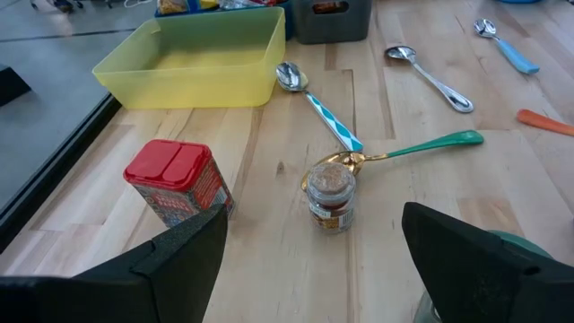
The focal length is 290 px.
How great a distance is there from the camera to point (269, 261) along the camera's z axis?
25.0cm

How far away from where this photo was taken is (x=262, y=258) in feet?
0.831

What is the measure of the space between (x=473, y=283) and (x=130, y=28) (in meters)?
3.816

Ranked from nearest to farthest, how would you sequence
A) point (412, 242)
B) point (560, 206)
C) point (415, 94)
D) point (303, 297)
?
point (412, 242), point (303, 297), point (560, 206), point (415, 94)

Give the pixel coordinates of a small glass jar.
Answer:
(331, 194)

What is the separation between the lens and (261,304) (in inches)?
8.95

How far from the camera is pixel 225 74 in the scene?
371 millimetres

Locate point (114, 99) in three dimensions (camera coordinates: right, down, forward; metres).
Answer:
(-0.269, -0.100, 0.443)

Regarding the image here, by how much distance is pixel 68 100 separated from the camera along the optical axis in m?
2.246

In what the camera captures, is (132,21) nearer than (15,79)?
No

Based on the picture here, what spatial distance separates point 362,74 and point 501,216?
25.7cm

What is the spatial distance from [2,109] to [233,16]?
284.4 centimetres

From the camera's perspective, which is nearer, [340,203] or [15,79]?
[340,203]

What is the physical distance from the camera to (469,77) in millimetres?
384

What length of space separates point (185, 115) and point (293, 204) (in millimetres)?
228

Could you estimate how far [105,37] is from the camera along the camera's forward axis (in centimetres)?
304.9

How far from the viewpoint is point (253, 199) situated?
0.977 feet

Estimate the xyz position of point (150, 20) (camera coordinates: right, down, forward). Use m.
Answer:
(-0.248, -0.257, 0.513)
